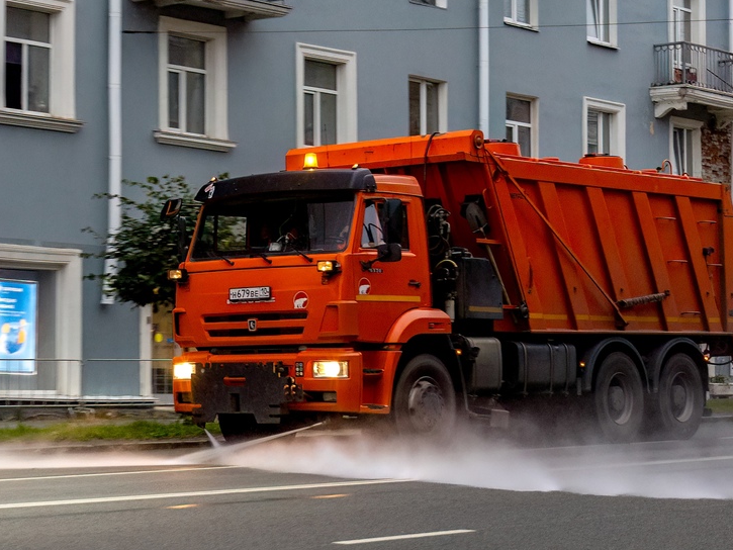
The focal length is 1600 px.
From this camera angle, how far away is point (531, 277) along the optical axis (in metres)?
18.2

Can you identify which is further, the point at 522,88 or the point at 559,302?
the point at 522,88

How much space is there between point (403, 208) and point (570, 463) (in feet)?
9.90

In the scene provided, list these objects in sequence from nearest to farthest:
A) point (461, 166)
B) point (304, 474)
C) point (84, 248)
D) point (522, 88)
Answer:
point (304, 474) < point (461, 166) < point (84, 248) < point (522, 88)

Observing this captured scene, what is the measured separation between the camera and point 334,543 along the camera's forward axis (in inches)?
360

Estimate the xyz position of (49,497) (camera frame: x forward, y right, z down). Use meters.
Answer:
(11.51, -2.29, 1.61)

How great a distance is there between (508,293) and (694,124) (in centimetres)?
2117

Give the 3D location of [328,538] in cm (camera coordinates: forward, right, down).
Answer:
(938, -23, 154)

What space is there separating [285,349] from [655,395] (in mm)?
6596

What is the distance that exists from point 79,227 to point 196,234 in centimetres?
884

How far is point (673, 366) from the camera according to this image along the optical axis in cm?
2096

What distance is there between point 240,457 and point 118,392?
9158 mm

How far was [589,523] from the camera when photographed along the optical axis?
1030cm

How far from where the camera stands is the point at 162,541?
9.05m

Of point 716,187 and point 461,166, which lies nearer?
point 461,166

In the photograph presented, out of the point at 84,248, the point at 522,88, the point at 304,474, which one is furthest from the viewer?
the point at 522,88

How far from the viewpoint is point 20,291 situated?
24.5 metres

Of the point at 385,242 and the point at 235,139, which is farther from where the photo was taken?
the point at 235,139

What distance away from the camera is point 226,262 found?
1613 centimetres

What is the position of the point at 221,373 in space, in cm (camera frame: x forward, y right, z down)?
(1574, -142, 97)

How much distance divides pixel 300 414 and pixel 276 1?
12593mm

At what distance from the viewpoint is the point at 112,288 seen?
22.0m

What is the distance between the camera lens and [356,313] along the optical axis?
604 inches
